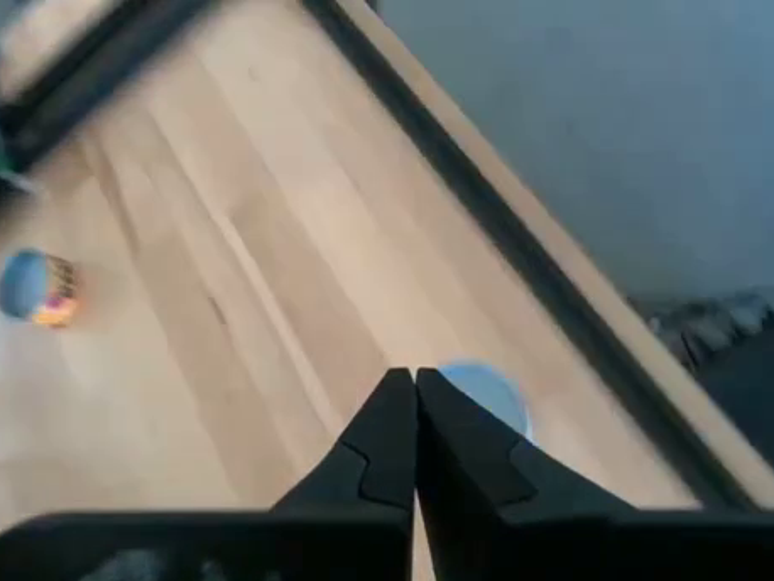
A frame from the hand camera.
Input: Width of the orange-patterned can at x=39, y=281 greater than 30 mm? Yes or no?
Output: yes
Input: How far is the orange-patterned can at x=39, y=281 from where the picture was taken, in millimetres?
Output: 451 mm
